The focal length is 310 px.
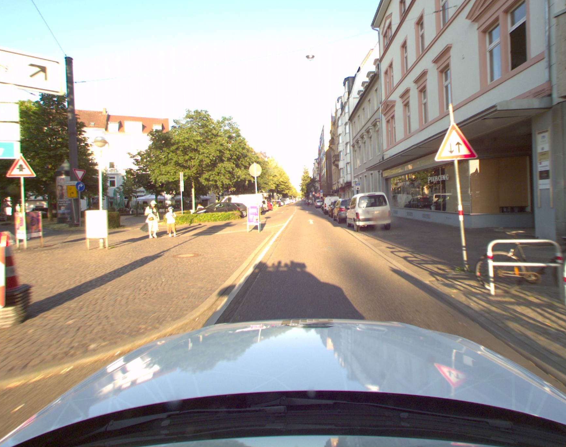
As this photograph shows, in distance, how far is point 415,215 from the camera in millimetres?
18565

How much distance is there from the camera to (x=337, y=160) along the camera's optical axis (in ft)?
178

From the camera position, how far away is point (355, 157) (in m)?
39.0

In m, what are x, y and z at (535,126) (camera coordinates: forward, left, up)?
(8.32, -7.15, 2.69)

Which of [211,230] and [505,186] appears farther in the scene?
[211,230]

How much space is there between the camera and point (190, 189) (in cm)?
3459

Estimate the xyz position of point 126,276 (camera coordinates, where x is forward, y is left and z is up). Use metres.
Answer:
(6.86, 3.24, -1.06)

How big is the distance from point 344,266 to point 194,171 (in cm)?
2155

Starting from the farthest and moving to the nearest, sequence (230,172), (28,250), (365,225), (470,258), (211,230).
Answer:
(230,172) > (211,230) > (365,225) > (28,250) > (470,258)

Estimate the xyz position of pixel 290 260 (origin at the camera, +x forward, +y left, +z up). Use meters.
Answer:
(8.24, -0.21, -0.92)

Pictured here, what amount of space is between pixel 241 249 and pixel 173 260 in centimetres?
217

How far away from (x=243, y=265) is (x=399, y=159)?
13895 mm

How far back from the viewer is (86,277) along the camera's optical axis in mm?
6975

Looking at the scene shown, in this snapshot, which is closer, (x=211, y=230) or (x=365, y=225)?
(x=365, y=225)

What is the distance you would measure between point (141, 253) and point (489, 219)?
12.6m

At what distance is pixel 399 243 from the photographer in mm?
10384

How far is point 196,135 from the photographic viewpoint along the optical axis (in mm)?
26162

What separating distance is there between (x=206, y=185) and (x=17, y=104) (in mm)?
28229

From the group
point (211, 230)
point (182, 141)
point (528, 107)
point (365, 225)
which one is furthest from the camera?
point (182, 141)

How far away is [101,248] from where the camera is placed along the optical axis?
10.8 m

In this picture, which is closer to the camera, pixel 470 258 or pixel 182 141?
pixel 470 258

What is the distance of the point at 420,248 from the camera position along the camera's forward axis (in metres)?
9.08

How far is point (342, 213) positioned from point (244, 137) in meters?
18.3
